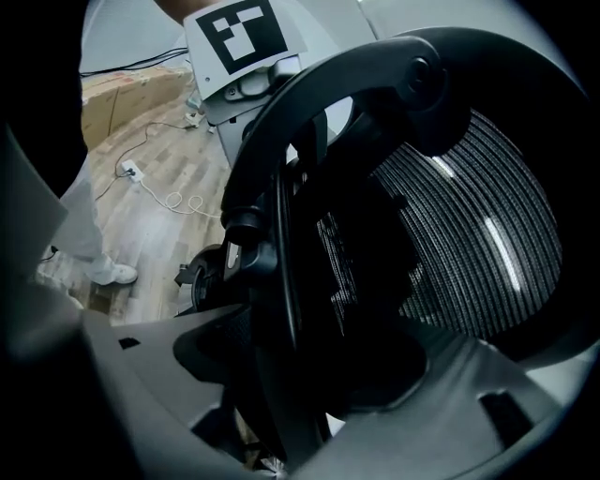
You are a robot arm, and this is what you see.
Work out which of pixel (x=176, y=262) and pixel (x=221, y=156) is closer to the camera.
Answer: Pixel (x=176, y=262), it seems.
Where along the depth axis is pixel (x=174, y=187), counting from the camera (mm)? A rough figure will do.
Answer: I'd estimate 927 millimeters.
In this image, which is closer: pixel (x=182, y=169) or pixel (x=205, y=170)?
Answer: Pixel (x=182, y=169) is closer.
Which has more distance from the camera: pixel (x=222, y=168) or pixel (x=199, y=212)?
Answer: My answer is pixel (x=222, y=168).
